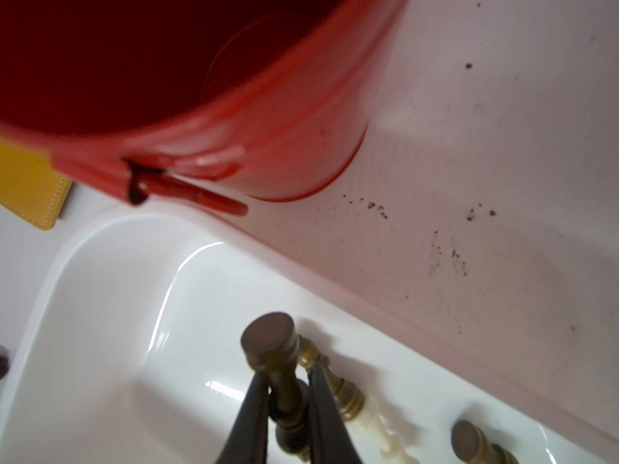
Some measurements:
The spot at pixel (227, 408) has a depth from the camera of 15.3 cm.
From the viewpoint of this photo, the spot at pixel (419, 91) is 13.6 cm away.
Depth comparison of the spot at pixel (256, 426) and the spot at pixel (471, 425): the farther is the spot at pixel (471, 425).
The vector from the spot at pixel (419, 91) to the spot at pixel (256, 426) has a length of 15.0 cm.
